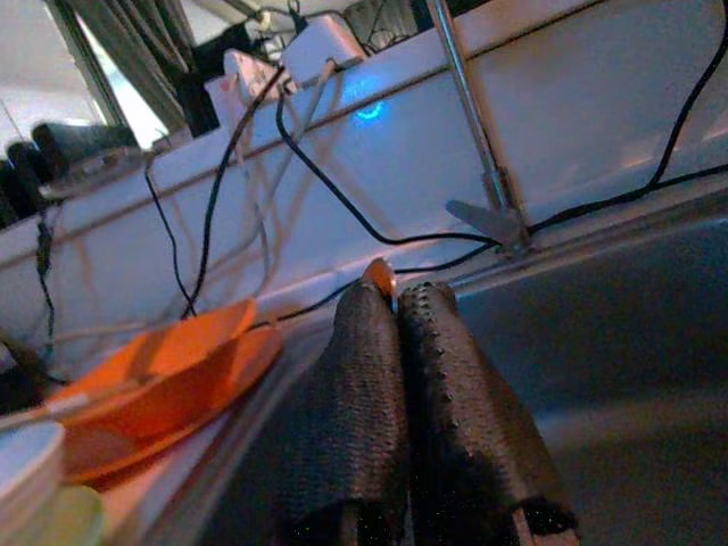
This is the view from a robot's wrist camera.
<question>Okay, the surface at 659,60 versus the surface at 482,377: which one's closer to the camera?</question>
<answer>The surface at 482,377 is closest.</answer>
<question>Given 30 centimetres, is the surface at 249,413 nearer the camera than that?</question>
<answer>nope</answer>
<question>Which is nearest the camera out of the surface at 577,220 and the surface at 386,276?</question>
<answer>The surface at 386,276 is the nearer one.</answer>
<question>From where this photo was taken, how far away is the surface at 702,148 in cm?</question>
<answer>43.6 centimetres.</answer>
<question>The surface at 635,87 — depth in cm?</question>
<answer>The camera is 42.2 centimetres from the surface at 635,87.</answer>
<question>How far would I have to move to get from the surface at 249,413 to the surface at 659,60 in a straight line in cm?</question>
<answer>About 47.7 centimetres.</answer>
